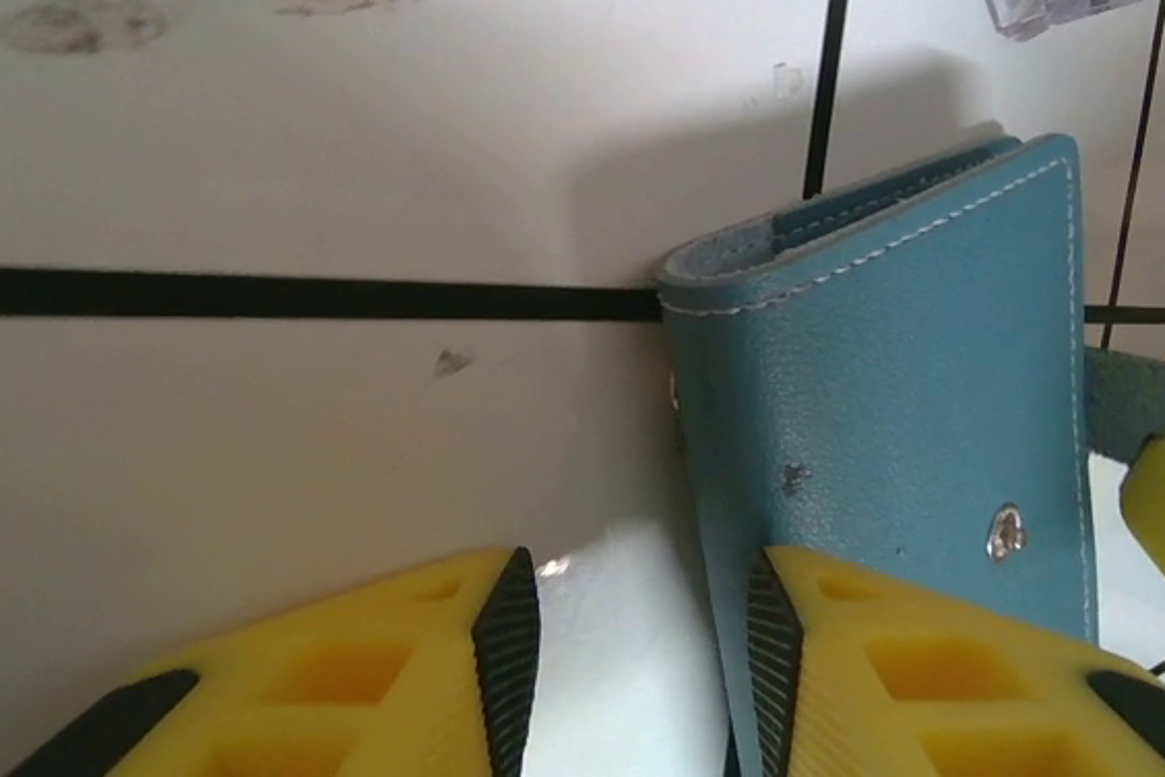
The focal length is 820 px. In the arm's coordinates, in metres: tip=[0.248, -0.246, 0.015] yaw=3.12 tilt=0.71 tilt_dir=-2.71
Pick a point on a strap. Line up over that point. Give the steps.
Strap: pixel (1141, 399)
Where the gripper would land: (596, 555)
Offset right in the picture: about 0.087 m
Offset up in the picture: about 0.010 m
Picture right, in the arm's axes = (cos(yaw), sin(yaw)) = (cos(3.12), sin(3.12)) = (-1.000, 0.022)
Picture up, in the arm's axes = (-sin(yaw), cos(yaw)) = (-0.022, -1.000)
Move = offset right * picture right + offset up * picture up = 0.087 * (-1.000, 0.022) + 0.010 * (-0.022, -1.000) = (-0.087, -0.008) m
Target = tip + move = (0.248, -0.246) + (-0.087, -0.008) = (0.161, -0.254) m
Length of the move = sqrt((-0.087)^2 + (-0.008)^2) = 0.087 m
Lined up before the move (within 0.02 m)? 0.087 >= 0.02, so no
